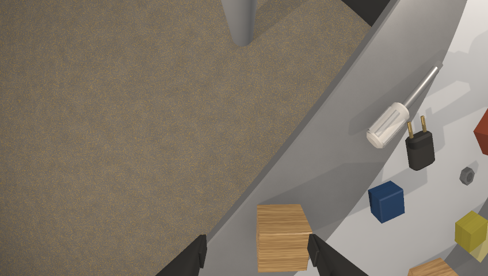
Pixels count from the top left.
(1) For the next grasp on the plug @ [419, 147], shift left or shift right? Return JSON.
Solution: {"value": "right"}
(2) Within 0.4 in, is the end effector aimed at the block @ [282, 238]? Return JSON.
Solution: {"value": false}
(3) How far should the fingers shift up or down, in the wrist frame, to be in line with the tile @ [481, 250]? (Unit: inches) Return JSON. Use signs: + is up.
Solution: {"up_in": -5.1}
